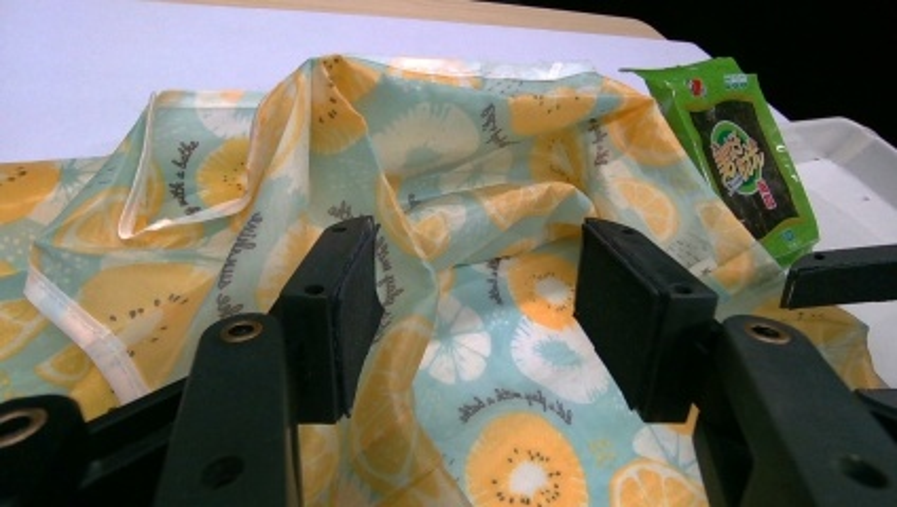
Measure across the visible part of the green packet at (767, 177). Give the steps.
Physical size ≈ 13.3 cm
Edges: (686, 66), (814, 242)
Size in pixels = sqrt((814 - 686)^2 + (242 - 66)^2) = 218 px
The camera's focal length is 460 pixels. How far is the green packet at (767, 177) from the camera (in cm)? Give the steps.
Depth = focal length * physical size / size in pixels = 460 * 13.3 / 218 = 28.1 cm
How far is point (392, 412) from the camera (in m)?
0.11
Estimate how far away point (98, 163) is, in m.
0.18
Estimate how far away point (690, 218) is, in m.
0.20
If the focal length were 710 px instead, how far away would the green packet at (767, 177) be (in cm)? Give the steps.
Depth = focal length * physical size / size in pixels = 710 * 13.3 / 218 = 43.3 cm
